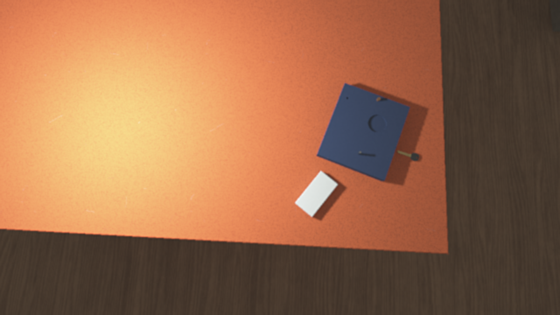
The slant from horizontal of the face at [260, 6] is 0°.
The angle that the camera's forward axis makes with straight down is 11°.
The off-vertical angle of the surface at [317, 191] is 90°.
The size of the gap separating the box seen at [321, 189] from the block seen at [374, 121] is 1.2 in.
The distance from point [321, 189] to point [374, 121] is 7.8 in.
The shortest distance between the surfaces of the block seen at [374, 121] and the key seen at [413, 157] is 0.4 in.
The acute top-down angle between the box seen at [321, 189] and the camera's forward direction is 39°.
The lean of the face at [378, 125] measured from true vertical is 89°.
